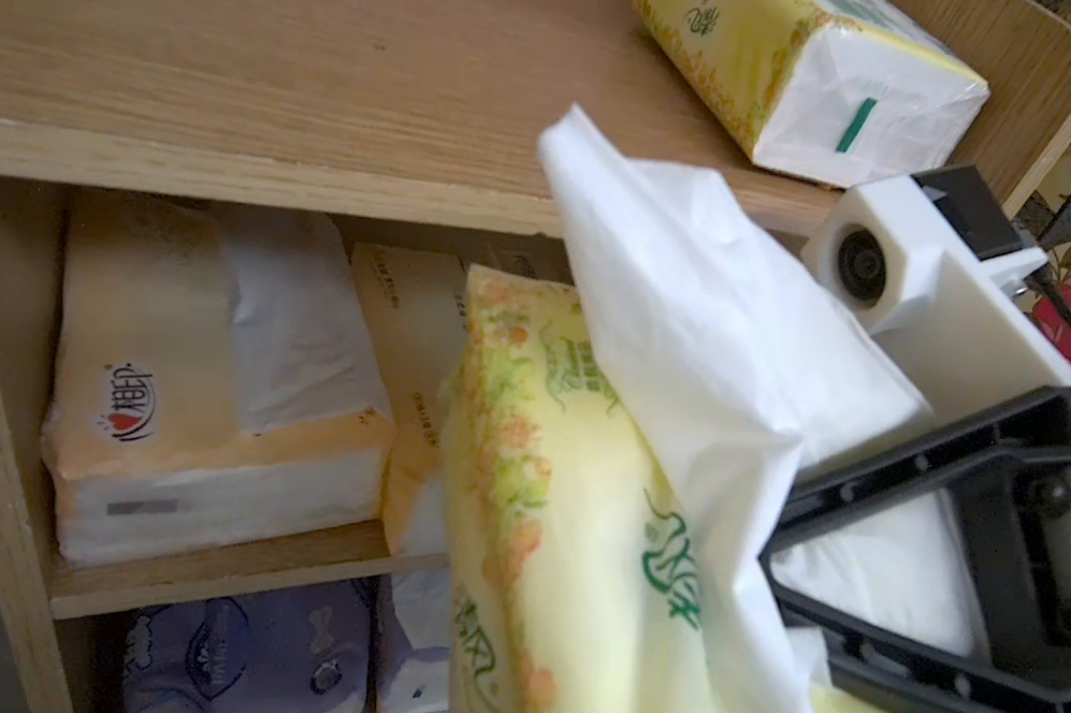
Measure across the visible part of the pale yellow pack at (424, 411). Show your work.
True span ≈ 12.6 cm
Edge pixels: (405, 248), (441, 552)
Apparent span = √((441 − 405)² + (552 − 248)²) = 306 px
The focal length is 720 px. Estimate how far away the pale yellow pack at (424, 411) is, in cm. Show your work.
Distance = focal length × true span ÷ apparent span = 720 × 12.6 ÷ 306 = 29.6 cm
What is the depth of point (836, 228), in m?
0.181
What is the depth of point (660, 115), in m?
0.264
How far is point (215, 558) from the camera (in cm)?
24.6
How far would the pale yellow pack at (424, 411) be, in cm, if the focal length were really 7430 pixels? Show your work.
Distance = focal length × true span ÷ apparent span = 7430 × 12.6 ÷ 306 = 305.9 cm
